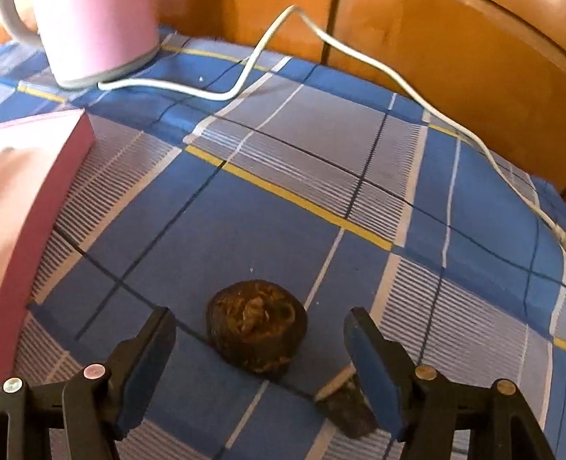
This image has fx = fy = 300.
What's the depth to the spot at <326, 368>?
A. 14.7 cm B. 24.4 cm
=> A
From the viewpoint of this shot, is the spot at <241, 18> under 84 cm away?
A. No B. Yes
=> B
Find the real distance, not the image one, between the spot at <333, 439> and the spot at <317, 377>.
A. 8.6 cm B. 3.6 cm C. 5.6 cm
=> B
